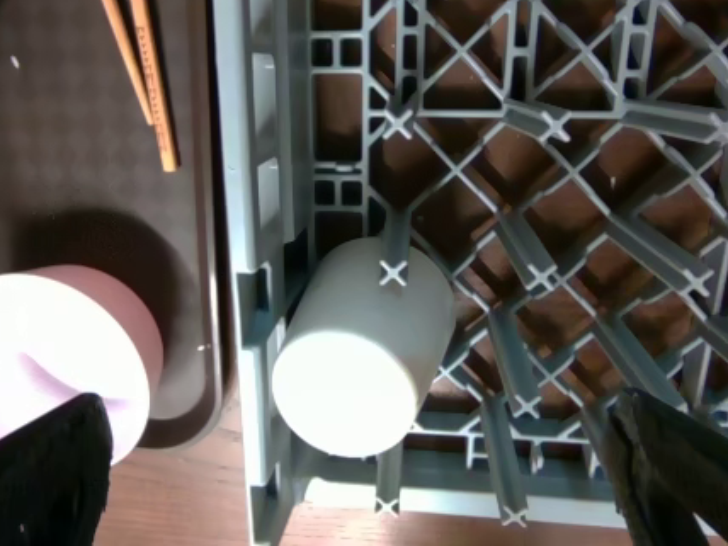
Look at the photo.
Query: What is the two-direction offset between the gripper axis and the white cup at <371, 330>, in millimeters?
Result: right by 8 mm, down by 48 mm
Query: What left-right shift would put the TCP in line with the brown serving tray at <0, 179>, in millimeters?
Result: left by 198 mm
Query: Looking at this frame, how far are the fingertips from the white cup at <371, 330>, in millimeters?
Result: 115 mm
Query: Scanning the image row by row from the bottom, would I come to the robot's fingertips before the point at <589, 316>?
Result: yes
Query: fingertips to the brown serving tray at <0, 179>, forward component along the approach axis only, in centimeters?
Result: 22.2 cm
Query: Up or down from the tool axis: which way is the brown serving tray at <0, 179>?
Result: down
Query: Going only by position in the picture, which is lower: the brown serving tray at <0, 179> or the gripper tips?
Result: the gripper tips
